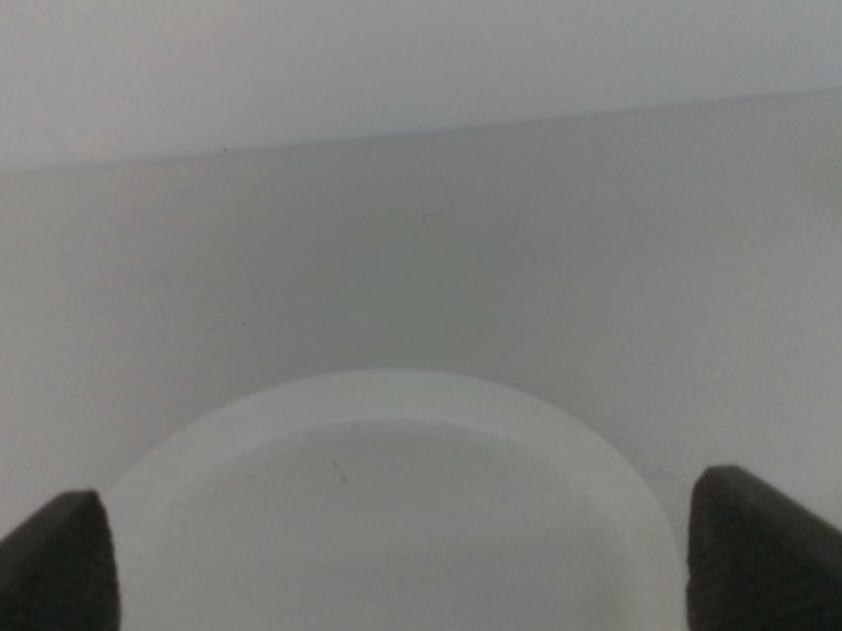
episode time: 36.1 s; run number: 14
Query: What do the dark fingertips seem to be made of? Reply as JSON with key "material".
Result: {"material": "rubber or plastic"}
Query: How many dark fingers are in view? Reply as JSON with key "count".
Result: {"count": 2}
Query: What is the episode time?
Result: The episode time is 36.1 s.
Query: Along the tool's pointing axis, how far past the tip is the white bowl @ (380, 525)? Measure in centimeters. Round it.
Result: 17
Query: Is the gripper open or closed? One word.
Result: Open
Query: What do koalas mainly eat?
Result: Eucalyptus leaves
